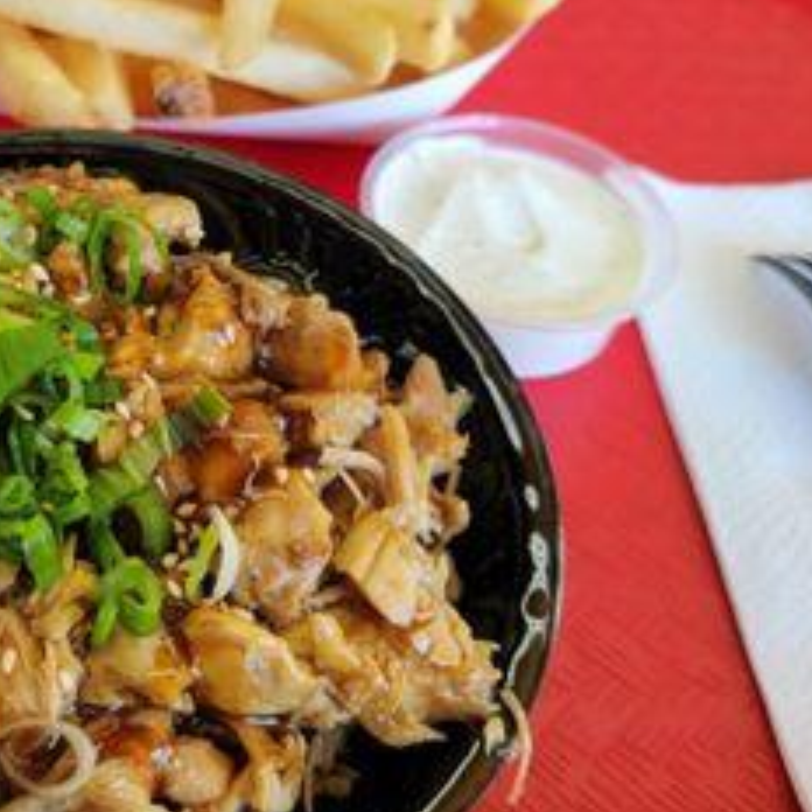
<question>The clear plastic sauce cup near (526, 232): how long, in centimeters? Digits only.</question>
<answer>6.4</answer>
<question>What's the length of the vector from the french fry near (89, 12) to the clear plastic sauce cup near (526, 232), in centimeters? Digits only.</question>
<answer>10.4</answer>
